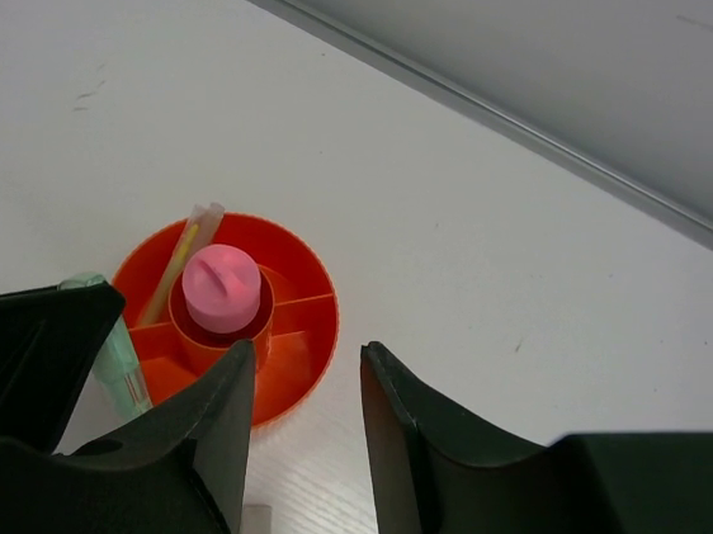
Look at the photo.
Q: Is it a move to the right to line the TCP up with the orange organiser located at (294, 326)? Answer yes or no.
A: no
Q: How distant is the pink cap from the gripper fingertips?
A: Roughly 118 millimeters.
Q: Looking down the gripper's axis, how far ahead of the tips is the orange organiser?
A: 127 millimeters or so.
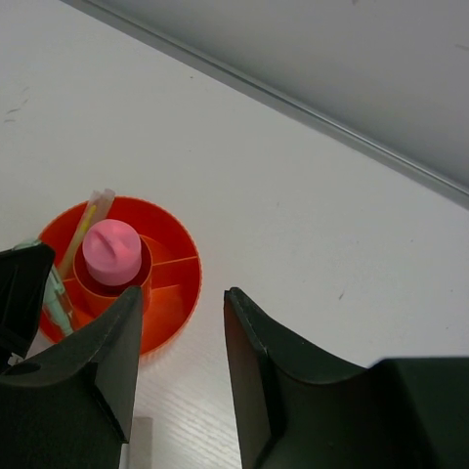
Q: Is it a move to the right to line the TCP up with the orange organiser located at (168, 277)? Answer yes or no.
A: no
Q: How distant is the pink cap from the gripper fingertips?
A: Roughly 128 millimeters.
Q: Looking down the gripper's axis, how far ahead of the tips is the orange organiser?
A: 130 millimeters or so.
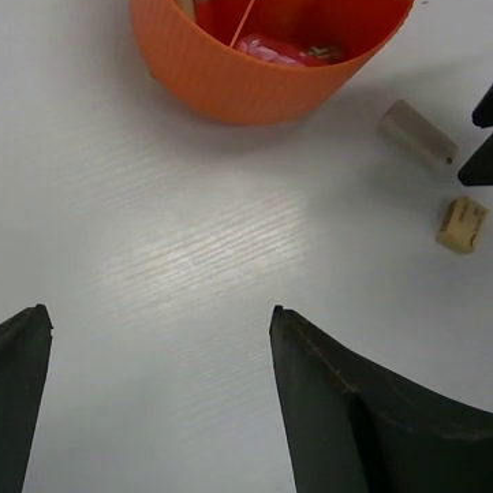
Q: Is it a move to the right to line the TCP up with the beige eraser located at (465, 219)? Answer yes or no.
A: yes
Q: Looking down the gripper's axis, how far ahead of the tips is the beige eraser located at (465, 219)?
A: 160 millimeters or so.
